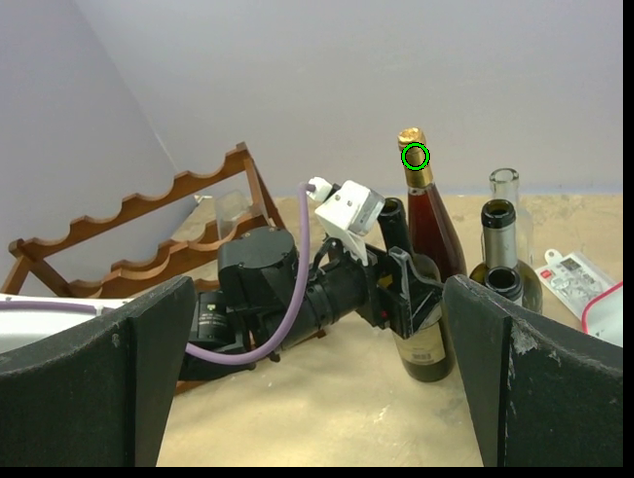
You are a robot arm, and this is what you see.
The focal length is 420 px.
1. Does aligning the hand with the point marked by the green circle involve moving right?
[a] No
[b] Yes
b
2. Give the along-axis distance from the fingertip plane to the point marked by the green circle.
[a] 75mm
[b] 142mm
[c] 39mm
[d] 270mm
d
